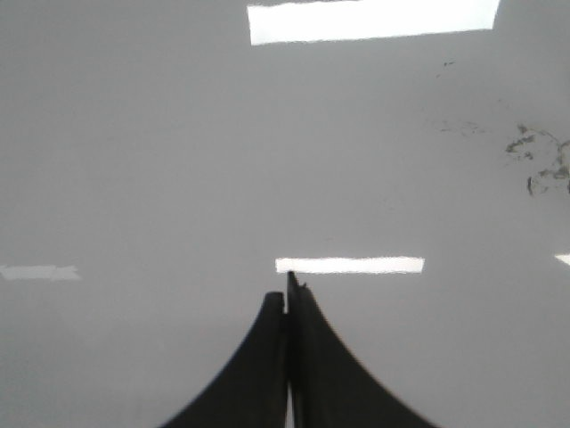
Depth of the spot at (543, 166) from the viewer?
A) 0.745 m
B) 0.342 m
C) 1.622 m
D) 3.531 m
B) 0.342 m
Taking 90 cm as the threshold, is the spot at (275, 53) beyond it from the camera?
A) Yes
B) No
B) No
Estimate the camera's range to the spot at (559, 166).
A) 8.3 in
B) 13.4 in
B) 13.4 in
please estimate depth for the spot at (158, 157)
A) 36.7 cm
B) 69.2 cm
A) 36.7 cm
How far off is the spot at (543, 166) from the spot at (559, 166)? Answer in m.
0.012 m
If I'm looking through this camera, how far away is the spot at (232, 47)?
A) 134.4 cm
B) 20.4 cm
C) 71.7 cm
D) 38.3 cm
D) 38.3 cm
